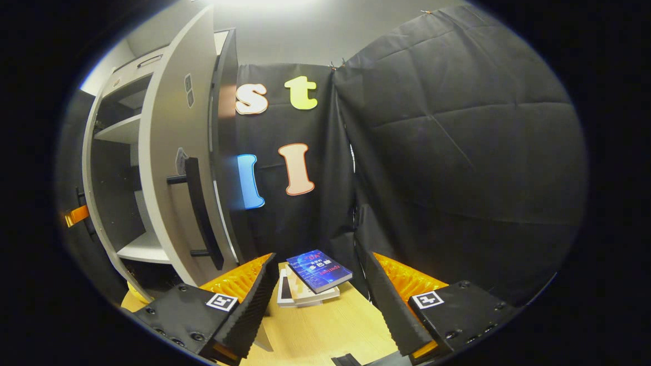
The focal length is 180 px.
I need to know which is nearer the camera, the point at (339, 168) or the point at (447, 91). The point at (447, 91).
Is the point at (324, 146) nearer to the camera than the point at (341, 282), or the other way round? The point at (341, 282).
Is the point at (373, 166) further away from the camera than the point at (407, 80)? Yes.
So how far away from us is the point at (342, 67) in this picture? 91.0cm.
Now find how far the point at (324, 146) is from the point at (342, 67). 61.1cm.
